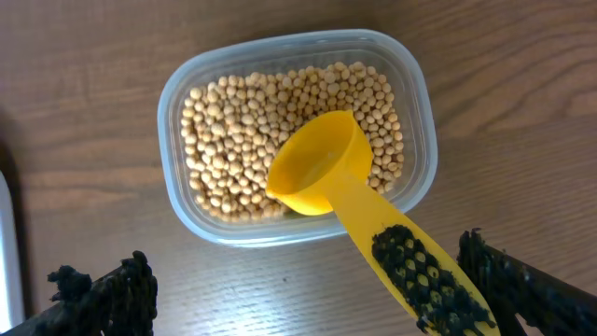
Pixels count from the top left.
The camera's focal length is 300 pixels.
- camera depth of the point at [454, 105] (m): 0.255
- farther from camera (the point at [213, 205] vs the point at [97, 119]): point at [97, 119]
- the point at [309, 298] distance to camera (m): 0.246
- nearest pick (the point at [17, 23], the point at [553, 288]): point at [553, 288]
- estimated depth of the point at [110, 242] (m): 0.244
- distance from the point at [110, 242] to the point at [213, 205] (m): 0.121
